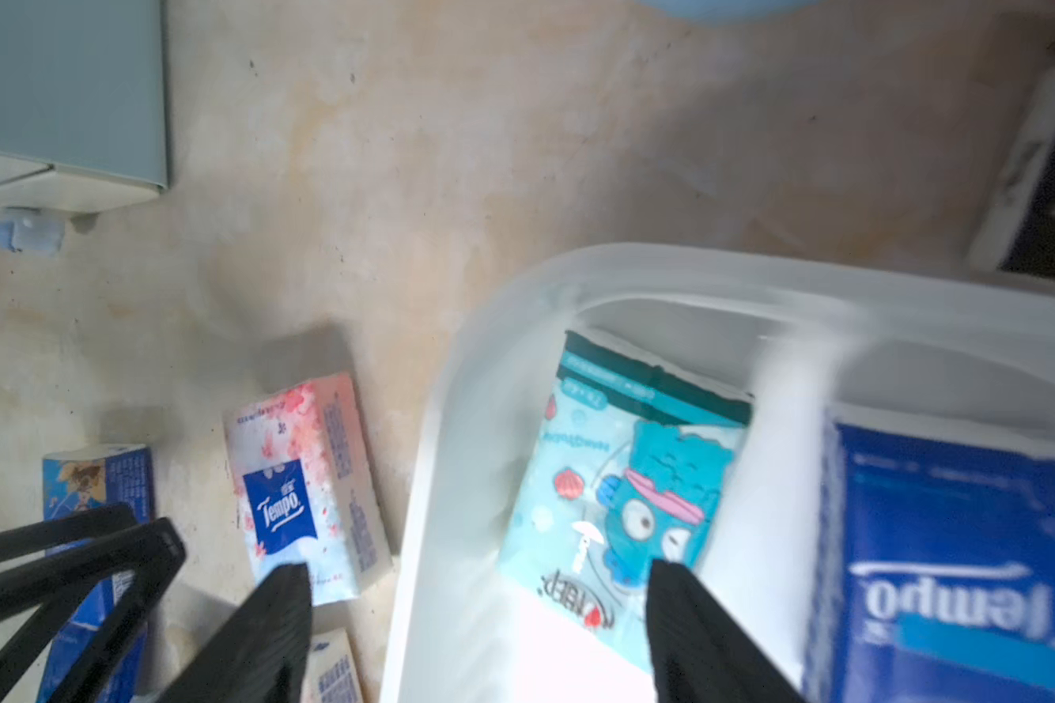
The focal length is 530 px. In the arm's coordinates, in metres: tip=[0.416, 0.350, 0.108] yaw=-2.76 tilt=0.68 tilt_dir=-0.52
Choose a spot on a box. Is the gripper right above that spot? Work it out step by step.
Box: at (298, 465)
Where the gripper would land: (554, 499)
Error right in the image ~ -0.094 m
Error up in the image ~ -0.002 m
Image right, in the arm's axes = (cos(yaw), sin(yaw)) = (cos(-2.76), sin(-2.76)) = (-0.928, -0.372)
Image up, in the arm's axes = (-sin(yaw), cos(yaw)) = (0.372, -0.928)
Move = error right * image right + error up * image up = -0.094 * (-0.928, -0.372) + (-0.002) * (0.372, -0.928) = (0.086, 0.037) m
New position = tip + move = (0.416, 0.350) + (0.086, 0.037) = (0.502, 0.387) m
Distance to move = sqrt(0.086**2 + 0.037**2) = 0.094 m
Lined up (within 0.02 m)? 0.094 >= 0.02, so no
